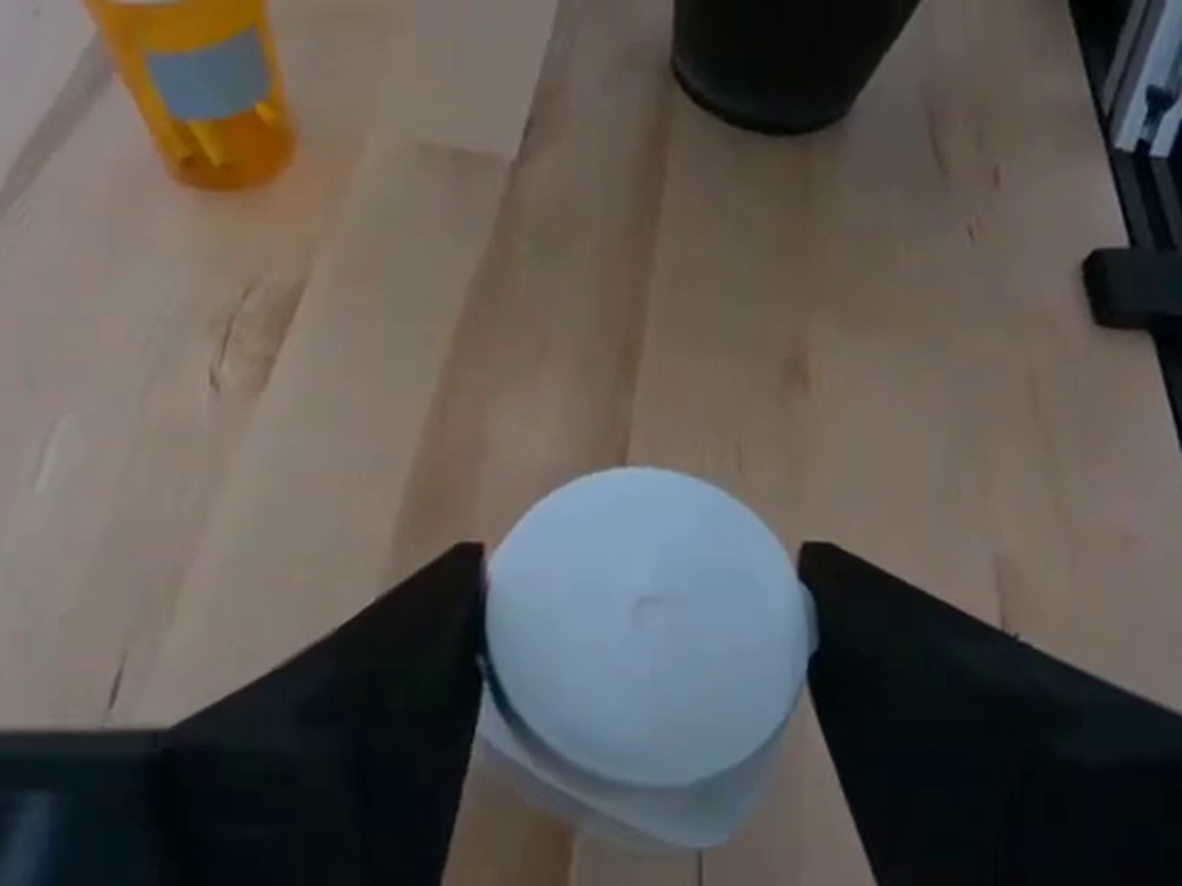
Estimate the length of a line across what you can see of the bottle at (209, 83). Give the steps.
Real size: about 3.7 cm
Edges: (136, 100), (278, 68)
Size in pixels = sqrt((278 - 136)^2 + (100 - 68)^2) = 146 px
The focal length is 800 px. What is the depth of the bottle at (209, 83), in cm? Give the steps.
Distance = focal length * real size / size in pixels = 800 * 3.7 / 146 = 20.3 cm
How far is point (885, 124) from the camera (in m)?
0.270
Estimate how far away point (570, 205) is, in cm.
23.9
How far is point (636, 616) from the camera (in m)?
0.091
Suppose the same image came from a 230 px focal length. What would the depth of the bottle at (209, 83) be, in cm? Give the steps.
Distance = focal length * real size / size in pixels = 230 * 3.7 / 146 = 5.8 cm
